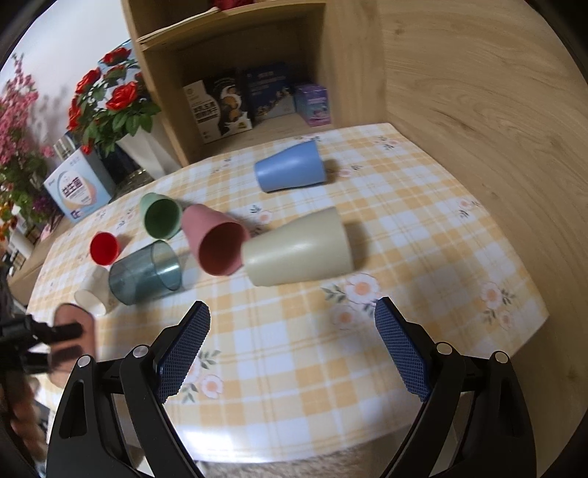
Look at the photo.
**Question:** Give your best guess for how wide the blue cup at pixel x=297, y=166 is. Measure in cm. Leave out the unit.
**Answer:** 6.1

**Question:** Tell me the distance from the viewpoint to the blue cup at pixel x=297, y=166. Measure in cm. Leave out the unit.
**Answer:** 32.6

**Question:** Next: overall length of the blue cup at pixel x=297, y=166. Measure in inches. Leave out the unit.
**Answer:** 4.0

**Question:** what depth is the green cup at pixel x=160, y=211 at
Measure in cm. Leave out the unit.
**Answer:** 35.8

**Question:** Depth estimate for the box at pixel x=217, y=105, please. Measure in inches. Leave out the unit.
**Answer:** 23.0

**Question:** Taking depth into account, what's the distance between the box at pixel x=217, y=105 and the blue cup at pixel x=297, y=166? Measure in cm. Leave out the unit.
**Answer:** 47.0

